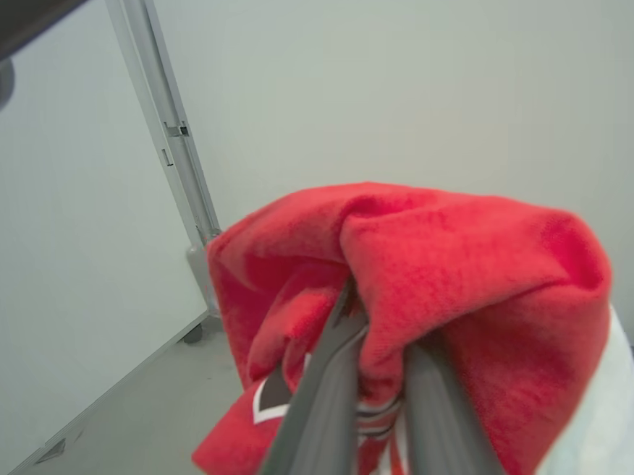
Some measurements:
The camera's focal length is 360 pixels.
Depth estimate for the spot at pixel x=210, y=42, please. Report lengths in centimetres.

about 70 centimetres

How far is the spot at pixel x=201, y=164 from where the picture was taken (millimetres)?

about 857 millimetres

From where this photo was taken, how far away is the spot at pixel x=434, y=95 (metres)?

about 0.54 metres

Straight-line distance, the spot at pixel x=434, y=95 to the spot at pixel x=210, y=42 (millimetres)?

about 437 millimetres

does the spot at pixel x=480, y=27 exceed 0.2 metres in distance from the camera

yep

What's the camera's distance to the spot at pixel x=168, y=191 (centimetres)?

about 76 centimetres

